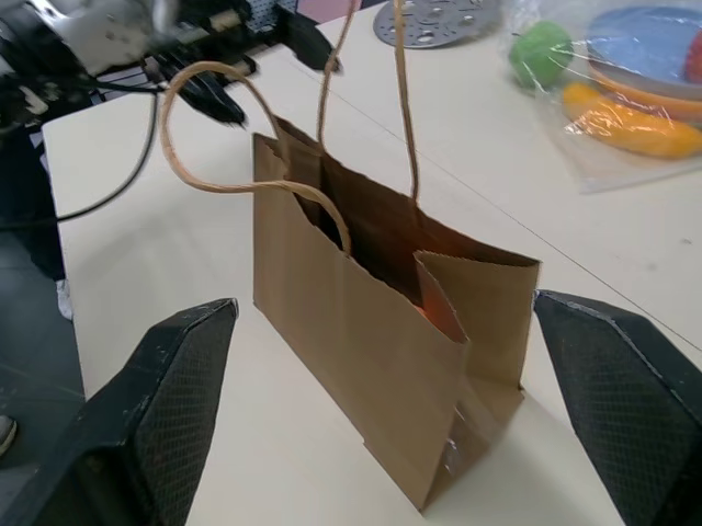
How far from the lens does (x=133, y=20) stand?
26.4cm

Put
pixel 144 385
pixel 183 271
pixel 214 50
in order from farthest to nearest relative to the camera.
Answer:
pixel 183 271 > pixel 214 50 > pixel 144 385

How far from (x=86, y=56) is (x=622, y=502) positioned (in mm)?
337

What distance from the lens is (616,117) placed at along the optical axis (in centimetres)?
44.0

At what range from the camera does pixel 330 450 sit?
0.27 meters

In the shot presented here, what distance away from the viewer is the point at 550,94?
1.633 ft

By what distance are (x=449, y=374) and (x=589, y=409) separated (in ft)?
0.29

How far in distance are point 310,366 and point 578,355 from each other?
0.770ft

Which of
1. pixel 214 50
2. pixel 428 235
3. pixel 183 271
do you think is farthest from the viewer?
pixel 183 271

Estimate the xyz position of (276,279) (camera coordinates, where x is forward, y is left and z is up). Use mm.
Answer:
(293, 47, -11)

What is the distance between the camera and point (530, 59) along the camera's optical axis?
0.49 metres

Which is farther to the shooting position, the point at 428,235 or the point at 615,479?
the point at 428,235

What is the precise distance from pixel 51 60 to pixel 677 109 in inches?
20.68

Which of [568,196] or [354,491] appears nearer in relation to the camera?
[354,491]

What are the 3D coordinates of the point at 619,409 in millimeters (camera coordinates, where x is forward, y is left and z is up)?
(71, -45, -24)

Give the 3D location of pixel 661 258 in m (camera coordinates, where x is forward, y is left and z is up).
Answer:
(0.337, -0.248, 0.005)

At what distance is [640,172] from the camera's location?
402 mm

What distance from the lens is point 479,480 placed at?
0.25 m

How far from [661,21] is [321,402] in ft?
1.76

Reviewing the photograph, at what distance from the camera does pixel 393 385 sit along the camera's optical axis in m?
0.21

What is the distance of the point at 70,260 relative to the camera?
0.41m

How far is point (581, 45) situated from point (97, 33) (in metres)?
0.48
